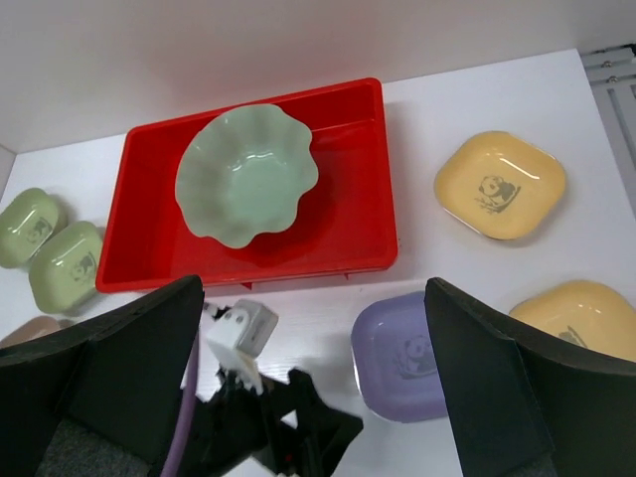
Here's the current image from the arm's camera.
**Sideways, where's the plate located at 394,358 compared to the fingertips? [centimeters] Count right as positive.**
9.0

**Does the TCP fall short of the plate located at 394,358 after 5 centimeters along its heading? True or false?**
True

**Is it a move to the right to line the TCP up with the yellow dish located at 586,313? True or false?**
True

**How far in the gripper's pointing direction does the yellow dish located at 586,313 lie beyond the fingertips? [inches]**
5.5

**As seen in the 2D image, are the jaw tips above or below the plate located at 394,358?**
Above

